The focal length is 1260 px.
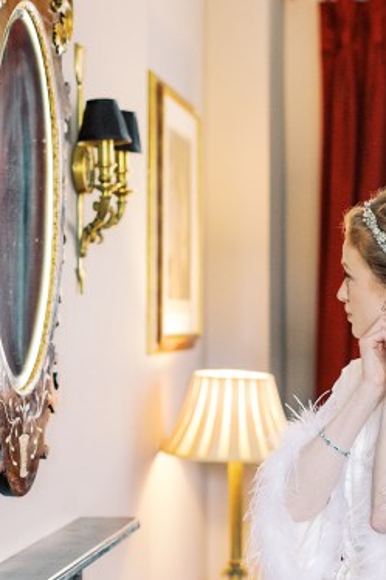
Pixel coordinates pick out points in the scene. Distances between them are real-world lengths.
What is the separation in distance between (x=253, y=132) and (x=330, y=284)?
21.7 inches

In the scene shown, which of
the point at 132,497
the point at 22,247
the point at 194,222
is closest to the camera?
the point at 22,247

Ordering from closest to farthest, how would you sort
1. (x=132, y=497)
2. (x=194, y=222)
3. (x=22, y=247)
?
1. (x=22, y=247)
2. (x=132, y=497)
3. (x=194, y=222)

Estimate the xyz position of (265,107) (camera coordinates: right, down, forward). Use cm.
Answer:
(23, -59, 406)

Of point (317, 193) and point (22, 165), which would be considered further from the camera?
point (317, 193)

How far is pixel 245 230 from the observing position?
4.06m

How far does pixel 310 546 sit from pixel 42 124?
0.91 meters

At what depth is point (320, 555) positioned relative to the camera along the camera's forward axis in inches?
91.0

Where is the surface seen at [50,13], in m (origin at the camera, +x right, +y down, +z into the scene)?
(-0.26, -0.51, 2.31)

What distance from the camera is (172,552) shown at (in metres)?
3.60

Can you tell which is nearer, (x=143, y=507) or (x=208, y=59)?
(x=143, y=507)

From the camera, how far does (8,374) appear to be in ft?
6.81

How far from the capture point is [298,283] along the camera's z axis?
426 centimetres

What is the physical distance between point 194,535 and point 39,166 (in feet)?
6.30

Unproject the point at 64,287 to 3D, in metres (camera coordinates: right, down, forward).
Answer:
(-0.26, 0.00, 2.53)

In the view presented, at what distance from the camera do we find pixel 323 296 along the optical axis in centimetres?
409

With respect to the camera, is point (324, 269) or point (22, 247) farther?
point (324, 269)

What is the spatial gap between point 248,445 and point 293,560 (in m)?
1.11

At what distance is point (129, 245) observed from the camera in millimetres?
3065

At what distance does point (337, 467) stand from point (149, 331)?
114 centimetres

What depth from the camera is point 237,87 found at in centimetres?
408

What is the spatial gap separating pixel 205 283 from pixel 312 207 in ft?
1.54

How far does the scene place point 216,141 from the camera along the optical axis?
4.11 meters
